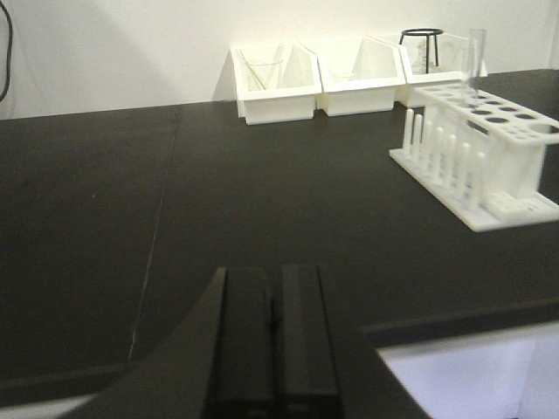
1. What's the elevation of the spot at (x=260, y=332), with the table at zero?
18.7 cm
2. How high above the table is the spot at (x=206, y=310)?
18.8 cm
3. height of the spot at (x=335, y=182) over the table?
0.0 cm
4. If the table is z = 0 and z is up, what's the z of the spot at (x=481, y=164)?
5.6 cm
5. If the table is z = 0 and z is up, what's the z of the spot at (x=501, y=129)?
9.5 cm
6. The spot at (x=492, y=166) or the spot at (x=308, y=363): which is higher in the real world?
the spot at (x=308, y=363)
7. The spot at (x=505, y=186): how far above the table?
2.8 cm
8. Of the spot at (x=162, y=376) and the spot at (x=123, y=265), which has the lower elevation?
the spot at (x=123, y=265)
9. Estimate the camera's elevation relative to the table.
25.4 cm
